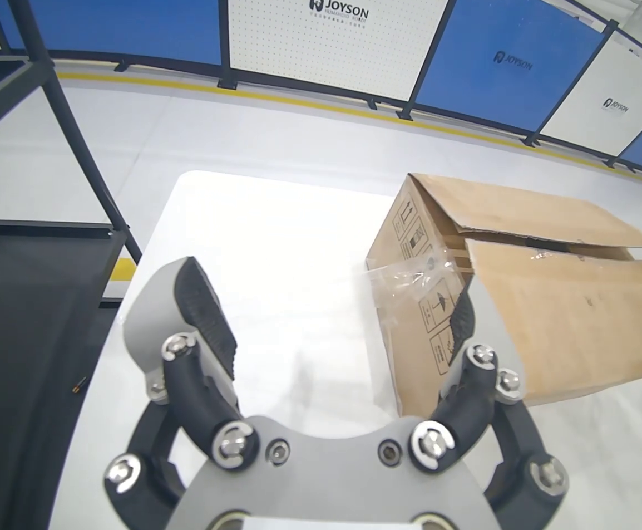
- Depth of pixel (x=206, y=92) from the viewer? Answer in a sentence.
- The z-distance from the camera to pixel (x=206, y=92) is 184 cm.
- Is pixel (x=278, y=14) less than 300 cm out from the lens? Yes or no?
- Yes
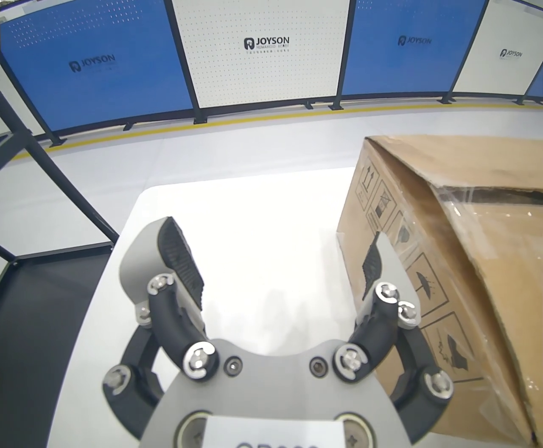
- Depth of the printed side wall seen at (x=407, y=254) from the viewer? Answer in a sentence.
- The z-distance from the camera to the printed side wall seen at (x=407, y=254) is 15 cm.
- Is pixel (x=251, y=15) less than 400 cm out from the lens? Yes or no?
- Yes
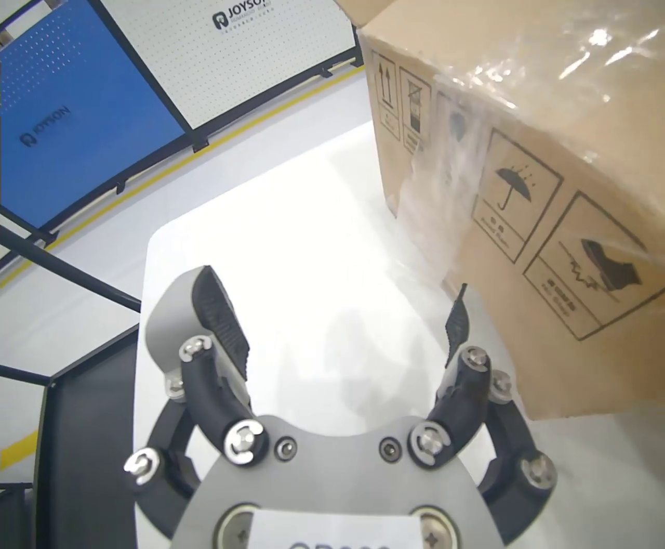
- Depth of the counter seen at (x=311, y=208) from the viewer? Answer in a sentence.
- The z-distance from the camera to the counter seen at (x=311, y=208) is 32 cm.
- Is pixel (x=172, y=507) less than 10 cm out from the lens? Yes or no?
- Yes
